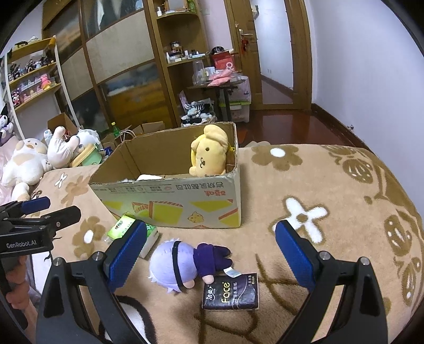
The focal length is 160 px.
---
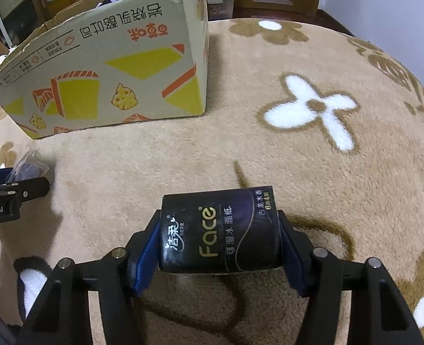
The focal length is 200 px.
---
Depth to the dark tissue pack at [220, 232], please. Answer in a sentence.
It's about 9.5 centimeters away.

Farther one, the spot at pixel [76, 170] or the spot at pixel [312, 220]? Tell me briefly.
The spot at pixel [76, 170], I'd say.

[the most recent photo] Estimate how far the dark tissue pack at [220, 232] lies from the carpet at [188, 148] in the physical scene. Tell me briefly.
Best guess: 7.8 centimeters.

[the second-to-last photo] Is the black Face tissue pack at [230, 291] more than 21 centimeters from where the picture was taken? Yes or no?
No

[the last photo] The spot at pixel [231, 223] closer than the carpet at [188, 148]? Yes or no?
Yes

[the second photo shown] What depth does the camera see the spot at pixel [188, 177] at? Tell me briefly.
Depth: 14.1 centimeters.

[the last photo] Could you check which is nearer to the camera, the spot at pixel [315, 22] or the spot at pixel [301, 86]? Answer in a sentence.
The spot at pixel [301, 86] is closest.

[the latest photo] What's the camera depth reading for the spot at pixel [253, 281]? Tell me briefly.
Roughly 10.2 centimeters.

